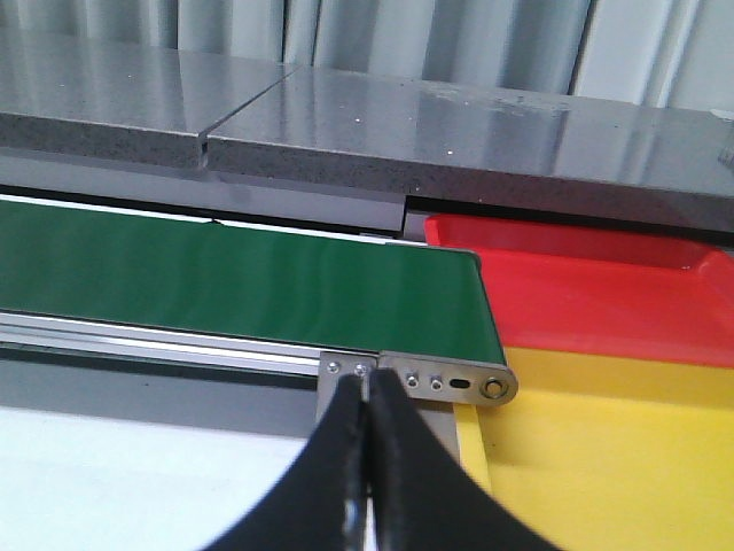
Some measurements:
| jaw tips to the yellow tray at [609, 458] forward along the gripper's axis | 8 in |
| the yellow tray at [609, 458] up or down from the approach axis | down |
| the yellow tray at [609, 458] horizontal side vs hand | right |
